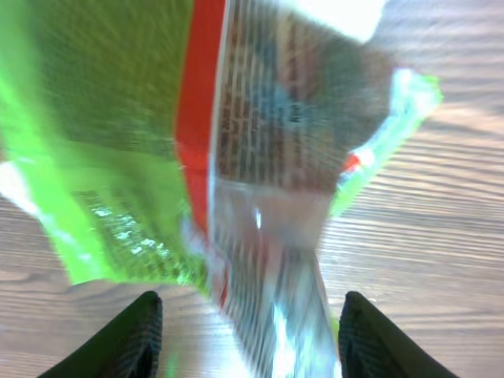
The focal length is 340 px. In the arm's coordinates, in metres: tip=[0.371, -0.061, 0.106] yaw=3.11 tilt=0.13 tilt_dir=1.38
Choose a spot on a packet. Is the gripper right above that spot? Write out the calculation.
Packet: at (202, 120)
Where the gripper would land: (250, 141)
Gap right in the picture ~ -0.025 m
Gap up in the picture ~ 0.011 m
Picture right, in the arm's axes = (cos(yaw), sin(yaw)) = (cos(3.11), sin(3.11)) = (-1.000, 0.032)
Picture up, in the arm's axes = (-sin(yaw), cos(yaw)) = (-0.032, -1.000)
Move = gap right * picture right + gap up * picture up = -0.025 * (-1.000, 0.032) + 0.011 * (-0.032, -1.000) = (0.025, -0.012) m
New position = tip + move = (0.371, -0.061) + (0.025, -0.012) = (0.396, -0.073) m
Distance to move = sqrt(0.025**2 + (-0.012)**2) = 0.028 m
Lined up (within 0.02 m)? 0.028 >= 0.02, so no
